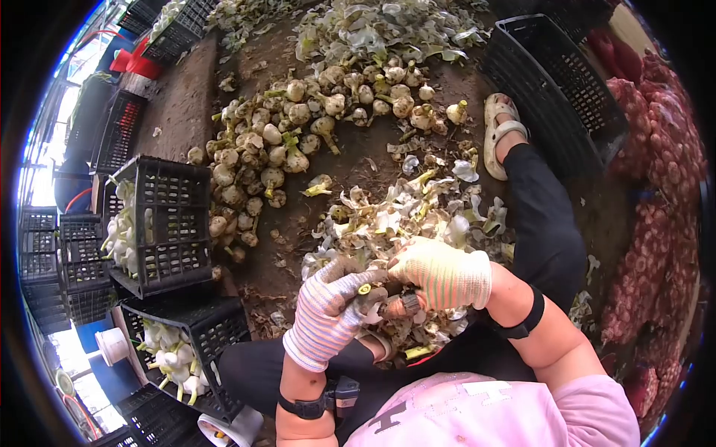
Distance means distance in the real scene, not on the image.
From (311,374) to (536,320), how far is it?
0.266 m

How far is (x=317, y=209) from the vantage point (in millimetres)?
617

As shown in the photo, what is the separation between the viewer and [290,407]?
0.218m

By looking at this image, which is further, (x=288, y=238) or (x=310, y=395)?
(x=288, y=238)

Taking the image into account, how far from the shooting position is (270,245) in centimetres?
63.4

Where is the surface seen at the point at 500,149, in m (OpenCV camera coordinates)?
(0.340, -0.212, 0.477)

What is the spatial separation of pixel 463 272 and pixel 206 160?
0.788m

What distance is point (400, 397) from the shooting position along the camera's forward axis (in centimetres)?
26.1

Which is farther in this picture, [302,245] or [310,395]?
[302,245]

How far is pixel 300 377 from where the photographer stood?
218 mm

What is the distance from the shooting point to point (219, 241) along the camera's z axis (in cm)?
56.2

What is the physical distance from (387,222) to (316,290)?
30.3cm

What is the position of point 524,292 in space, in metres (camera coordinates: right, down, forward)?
(0.178, 0.066, 0.205)

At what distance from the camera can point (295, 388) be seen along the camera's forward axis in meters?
0.220

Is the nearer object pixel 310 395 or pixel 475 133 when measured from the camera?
pixel 310 395

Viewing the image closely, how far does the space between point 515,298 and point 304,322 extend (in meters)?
0.220

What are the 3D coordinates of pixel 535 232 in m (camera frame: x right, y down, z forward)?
(0.278, -0.001, 0.300)

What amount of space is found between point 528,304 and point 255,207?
0.647 meters

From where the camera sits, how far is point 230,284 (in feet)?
1.905

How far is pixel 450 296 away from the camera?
21.1 centimetres

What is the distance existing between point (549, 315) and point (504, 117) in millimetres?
500
